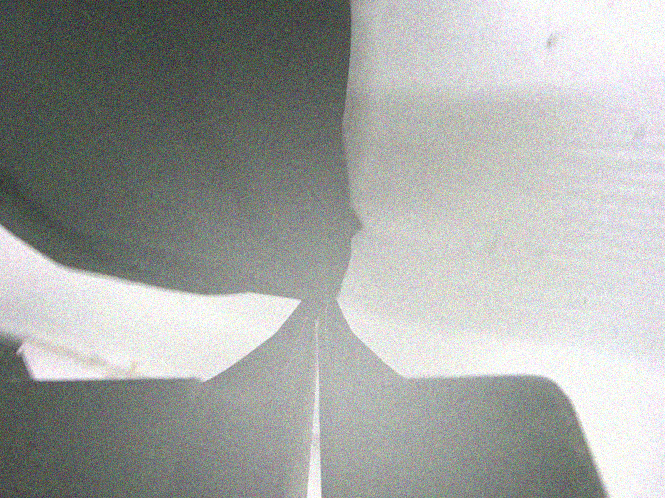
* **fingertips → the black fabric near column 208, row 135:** 7.6 centimeters
